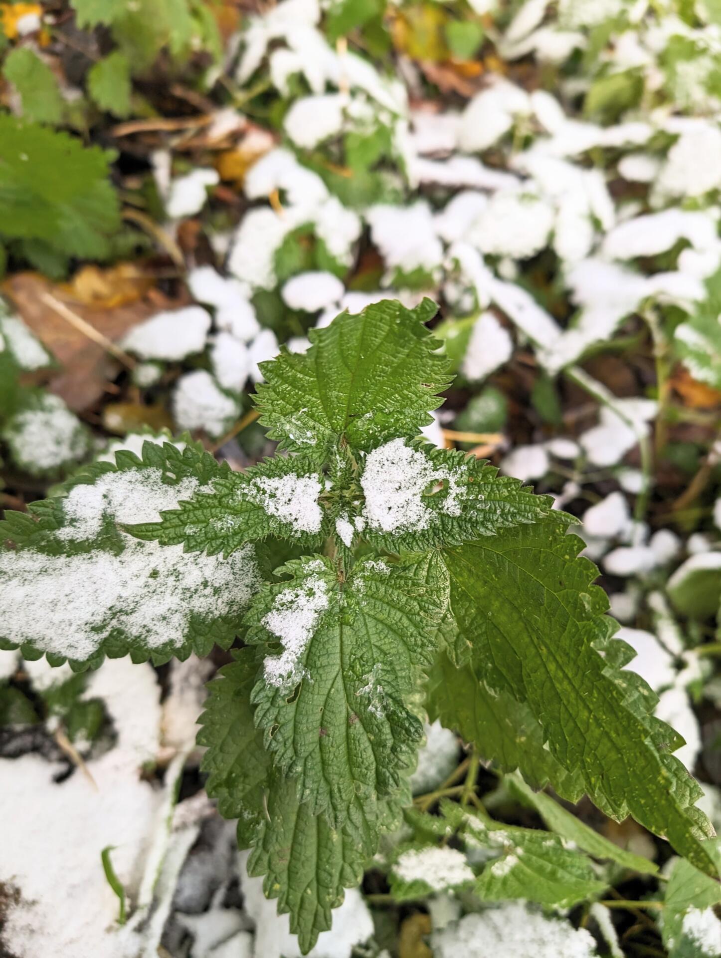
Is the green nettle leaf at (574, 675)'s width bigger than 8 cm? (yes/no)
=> No.
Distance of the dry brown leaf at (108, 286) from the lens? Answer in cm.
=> 26.3 cm.
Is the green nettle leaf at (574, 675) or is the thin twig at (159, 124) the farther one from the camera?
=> The thin twig.
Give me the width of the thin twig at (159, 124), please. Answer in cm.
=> 0.5 cm.
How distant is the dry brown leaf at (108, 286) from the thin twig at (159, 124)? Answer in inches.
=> 2.5 in.
